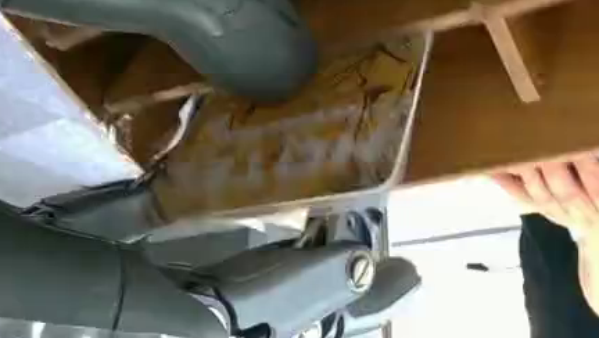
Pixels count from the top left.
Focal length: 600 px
For my depth test, please say which of pixel (57, 115) and pixel (10, 191) is the farther object. Tell me briefly.
Of pixel (57, 115) and pixel (10, 191), the one farther from the camera is pixel (10, 191).

Let me know whether pixel (559, 191) is farther from the camera than 0.8ft. Reply YES or NO.
YES

Pixel (577, 201): less than 0.7ft from camera? Reply YES or NO.
NO

Quick check: how far is pixel (57, 115) from pixel (559, 191)? A rough figure will do. Tell me briefly.
From pixel (57, 115) to pixel (559, 191) it is 7ft.

I want to know how far pixel (10, 191) is from pixel (577, 201). A rough figure will do. Tell me briefly.
The distance separating pixel (10, 191) and pixel (577, 201) is roughly 10ft.

